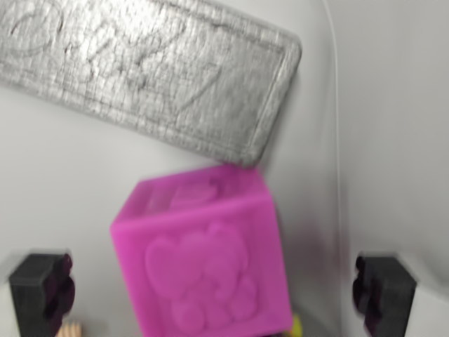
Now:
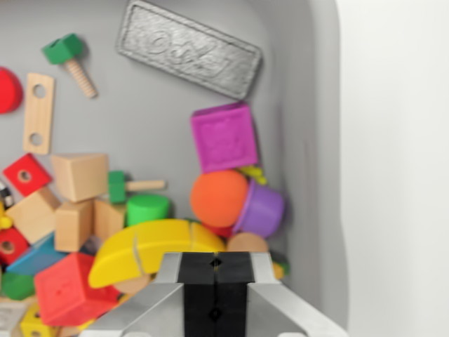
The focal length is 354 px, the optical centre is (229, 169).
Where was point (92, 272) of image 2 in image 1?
out of view
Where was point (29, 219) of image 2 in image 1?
out of view
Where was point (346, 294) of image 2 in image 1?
out of view
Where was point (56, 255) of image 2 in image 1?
out of view
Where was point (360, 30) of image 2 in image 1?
out of view
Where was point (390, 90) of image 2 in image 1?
out of view
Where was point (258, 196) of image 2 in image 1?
out of view
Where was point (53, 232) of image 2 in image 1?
out of view
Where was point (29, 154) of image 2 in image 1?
out of view
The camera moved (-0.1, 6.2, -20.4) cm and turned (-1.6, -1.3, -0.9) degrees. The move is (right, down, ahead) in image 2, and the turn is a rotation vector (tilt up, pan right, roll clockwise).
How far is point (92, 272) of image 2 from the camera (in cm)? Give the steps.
In image 1: out of view, so can't triangulate
Depth by eye ~ 34.1 cm
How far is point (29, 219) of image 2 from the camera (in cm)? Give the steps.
In image 1: out of view, so can't triangulate
Depth by eye ~ 38.6 cm
